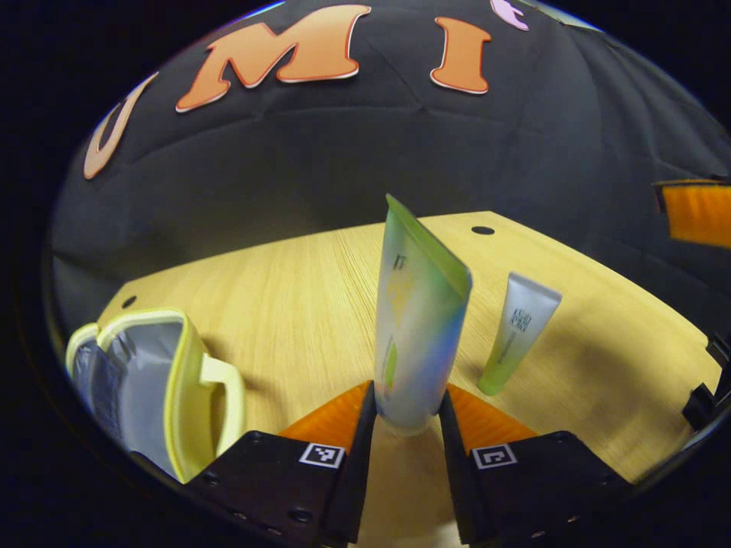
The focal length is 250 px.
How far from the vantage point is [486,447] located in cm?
5.8

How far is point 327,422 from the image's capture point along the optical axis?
0.092 metres

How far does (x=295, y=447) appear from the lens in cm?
6.5

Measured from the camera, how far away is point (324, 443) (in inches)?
2.91

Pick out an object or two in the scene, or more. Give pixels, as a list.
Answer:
- open suitcase (185, 380)
- light wooden table (303, 274)
- smaller white-green tube (518, 335)

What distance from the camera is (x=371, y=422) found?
98 mm

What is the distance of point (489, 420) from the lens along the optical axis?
0.268 feet

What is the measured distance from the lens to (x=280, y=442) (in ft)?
0.220
